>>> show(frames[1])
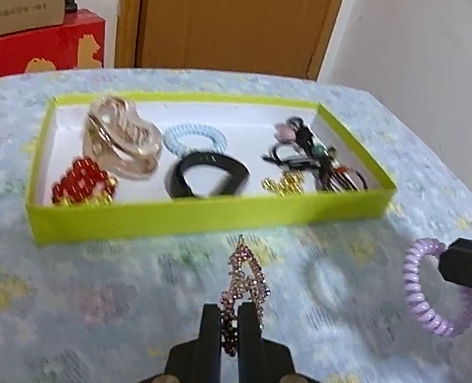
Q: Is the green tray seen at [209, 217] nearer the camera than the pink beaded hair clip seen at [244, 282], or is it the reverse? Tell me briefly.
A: The pink beaded hair clip is closest.
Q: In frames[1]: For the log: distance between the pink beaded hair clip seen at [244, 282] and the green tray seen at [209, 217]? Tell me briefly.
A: I get 0.088 m.
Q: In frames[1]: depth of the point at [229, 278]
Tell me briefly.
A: Depth: 0.215 m.
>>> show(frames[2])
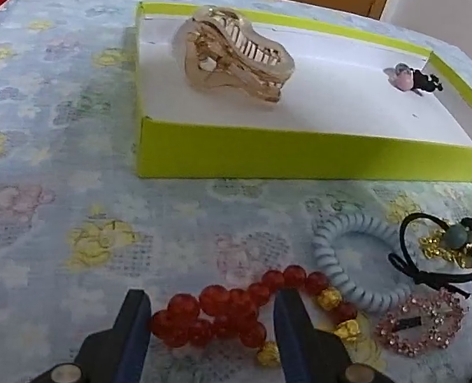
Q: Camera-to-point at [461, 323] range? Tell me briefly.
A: 0.162 m.
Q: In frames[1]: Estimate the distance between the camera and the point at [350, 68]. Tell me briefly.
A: Depth: 1.463 m.
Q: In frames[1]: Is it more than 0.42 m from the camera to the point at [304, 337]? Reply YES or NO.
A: NO
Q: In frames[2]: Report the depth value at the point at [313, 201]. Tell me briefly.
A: It's roughly 0.195 m from the lens.
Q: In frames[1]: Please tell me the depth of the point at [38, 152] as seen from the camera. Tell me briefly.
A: I'd say 0.227 m.
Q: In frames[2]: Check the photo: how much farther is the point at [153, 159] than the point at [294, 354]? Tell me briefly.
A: Approximately 0.084 m.
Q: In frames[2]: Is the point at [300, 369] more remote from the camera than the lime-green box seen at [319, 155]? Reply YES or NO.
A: NO
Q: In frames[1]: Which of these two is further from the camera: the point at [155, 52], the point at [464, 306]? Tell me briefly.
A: That's the point at [155, 52].
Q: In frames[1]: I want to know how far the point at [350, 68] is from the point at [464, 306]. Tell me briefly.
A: approx 1.503 m
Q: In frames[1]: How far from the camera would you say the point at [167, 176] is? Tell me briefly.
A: Maybe 0.278 m.
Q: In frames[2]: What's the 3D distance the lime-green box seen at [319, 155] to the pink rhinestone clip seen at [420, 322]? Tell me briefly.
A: It comes to 0.095 m.
